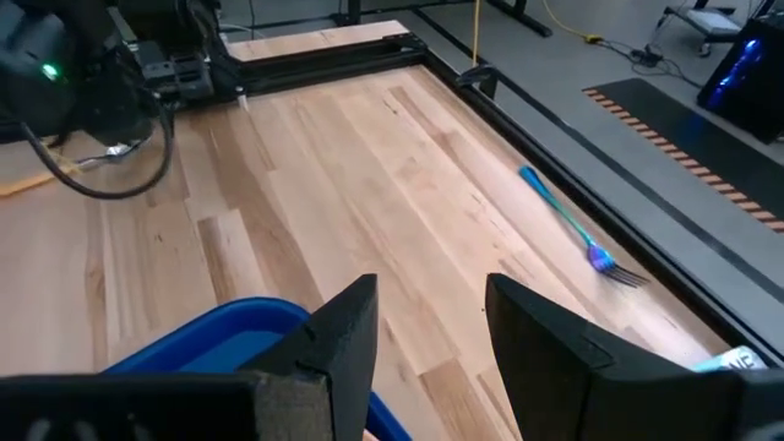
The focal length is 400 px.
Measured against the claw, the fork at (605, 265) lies right.
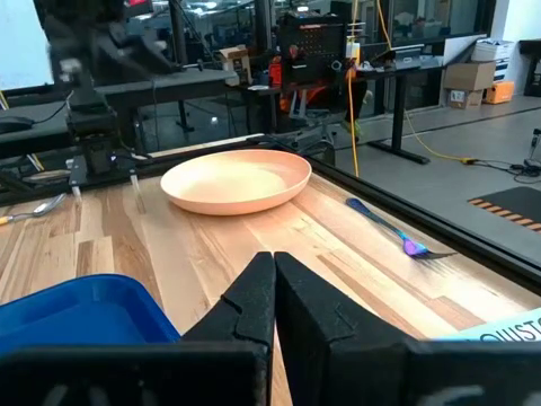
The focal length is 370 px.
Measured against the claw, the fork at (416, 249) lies right.
